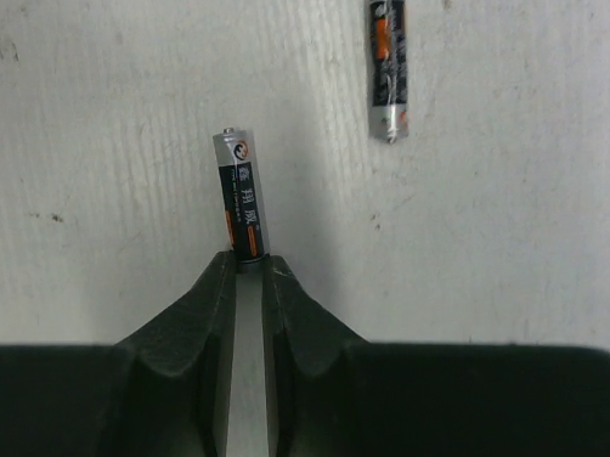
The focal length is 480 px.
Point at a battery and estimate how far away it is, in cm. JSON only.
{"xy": [388, 78], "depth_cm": 13.6}
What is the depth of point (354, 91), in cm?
14.1
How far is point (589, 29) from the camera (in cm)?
13.6
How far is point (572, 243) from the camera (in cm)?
14.6
